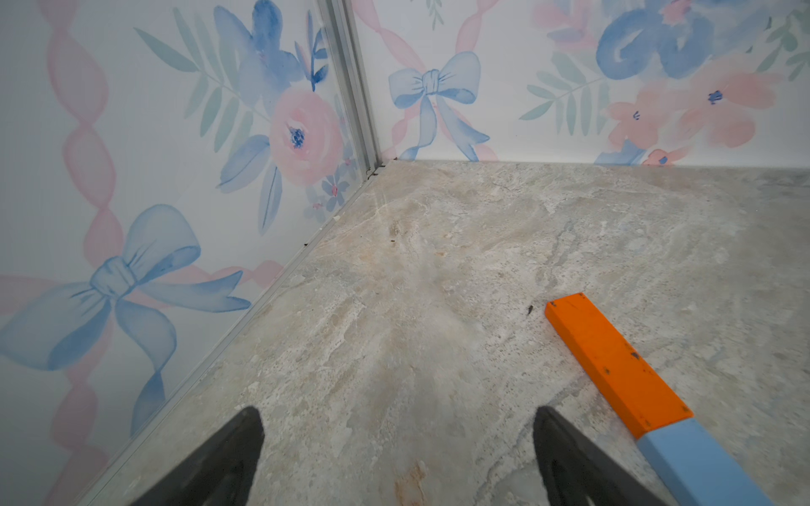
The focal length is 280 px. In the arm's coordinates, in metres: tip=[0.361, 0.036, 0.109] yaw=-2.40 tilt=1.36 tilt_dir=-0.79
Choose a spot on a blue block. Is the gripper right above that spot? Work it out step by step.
Blue block: pixel (701, 465)
Where the gripper would land: (429, 499)
Gap right in the image ≈ 0.134 m
Gap up in the image ≈ 0.004 m
Image right, in the arm's axes = (cos(yaw), sin(yaw)) = (cos(-2.40), sin(-2.40)) = (-0.737, -0.675)
Image up, in the arm's axes = (-sin(yaw), cos(yaw)) = (0.675, -0.737)
Move = gap right × image right + gap up × image up = 0.134 × (-0.737, -0.675) + 0.004 × (0.675, -0.737) = (-0.096, -0.093) m
New position = tip + move = (0.361, 0.036) + (-0.096, -0.093) = (0.265, -0.057) m
Distance to move = √((-0.096)² + (-0.093)²) = 0.134 m
Lined up (within 0.02 m)? 0.134 ≥ 0.02, so no
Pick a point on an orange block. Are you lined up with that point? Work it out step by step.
Orange block: pixel (614, 364)
Where the gripper would land: (429, 499)
Gap right in the image ≈ 0.122 m
Gap up in the image ≈ 0.055 m
Image right, in the arm's axes = (cos(yaw), sin(yaw)) = (cos(-2.40), sin(-2.40)) = (-0.737, -0.675)
Image up, in the arm's axes = (-sin(yaw), cos(yaw)) = (0.675, -0.737)
Move = gap right × image right + gap up × image up = 0.122 × (-0.737, -0.675) + 0.055 × (0.675, -0.737) = (-0.053, -0.123) m
New position = tip + move = (0.361, 0.036) + (-0.053, -0.123) = (0.308, -0.087) m
Distance to move = √((-0.053)² + (-0.123)²) = 0.134 m
Lined up (within 0.02 m)? 0.134 ≥ 0.02, so no
